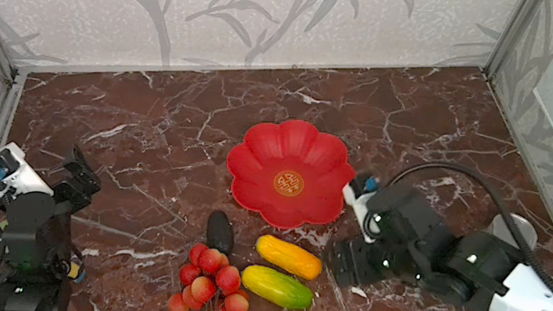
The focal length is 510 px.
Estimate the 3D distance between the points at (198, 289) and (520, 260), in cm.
46.4
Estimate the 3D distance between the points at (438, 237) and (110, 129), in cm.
74.1
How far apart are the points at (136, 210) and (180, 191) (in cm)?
9.4
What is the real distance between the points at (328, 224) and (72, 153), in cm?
50.3
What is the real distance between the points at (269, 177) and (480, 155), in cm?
45.9
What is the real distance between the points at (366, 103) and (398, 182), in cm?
49.7
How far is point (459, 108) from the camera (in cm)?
117.2
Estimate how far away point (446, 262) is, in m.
0.56
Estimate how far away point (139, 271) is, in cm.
92.0
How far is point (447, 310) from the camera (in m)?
0.88
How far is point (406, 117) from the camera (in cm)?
115.7
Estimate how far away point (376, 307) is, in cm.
88.0
